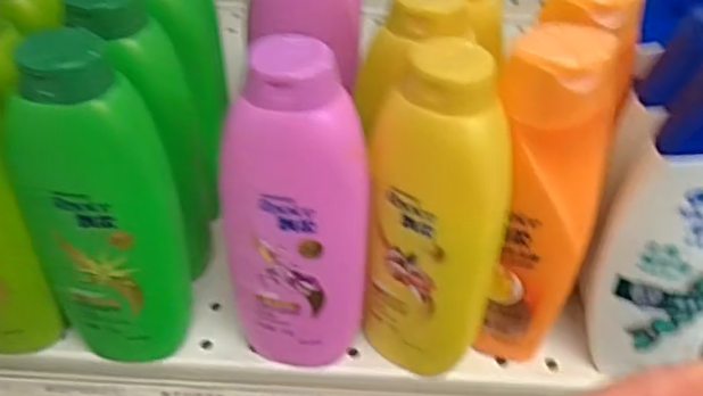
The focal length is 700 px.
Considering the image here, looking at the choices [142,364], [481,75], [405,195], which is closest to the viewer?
[481,75]

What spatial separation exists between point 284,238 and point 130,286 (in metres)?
0.08

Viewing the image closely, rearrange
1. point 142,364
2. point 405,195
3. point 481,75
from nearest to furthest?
point 481,75 < point 405,195 < point 142,364

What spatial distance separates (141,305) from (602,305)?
21.0cm

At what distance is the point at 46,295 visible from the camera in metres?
0.33

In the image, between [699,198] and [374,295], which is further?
[374,295]

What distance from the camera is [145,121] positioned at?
277mm

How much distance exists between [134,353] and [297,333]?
80 mm

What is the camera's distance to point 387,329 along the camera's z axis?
0.34 m

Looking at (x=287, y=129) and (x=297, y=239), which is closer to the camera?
(x=287, y=129)

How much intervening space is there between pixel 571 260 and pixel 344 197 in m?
0.11

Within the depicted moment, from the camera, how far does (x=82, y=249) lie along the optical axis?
11.56 inches

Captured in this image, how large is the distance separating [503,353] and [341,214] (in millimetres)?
130

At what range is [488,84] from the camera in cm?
25.1

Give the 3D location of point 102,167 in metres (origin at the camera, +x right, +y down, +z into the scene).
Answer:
(-0.096, -0.012, 0.270)

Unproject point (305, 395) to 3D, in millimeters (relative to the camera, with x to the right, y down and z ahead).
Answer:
(-23, 96, 343)

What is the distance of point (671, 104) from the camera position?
10.86 inches

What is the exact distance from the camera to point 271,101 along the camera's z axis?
0.812 ft

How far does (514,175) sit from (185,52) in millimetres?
161

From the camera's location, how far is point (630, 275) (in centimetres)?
30.7

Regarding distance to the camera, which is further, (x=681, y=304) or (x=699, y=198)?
(x=681, y=304)

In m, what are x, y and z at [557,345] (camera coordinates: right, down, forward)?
(0.105, 0.075, 0.357)

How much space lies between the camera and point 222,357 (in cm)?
35.3
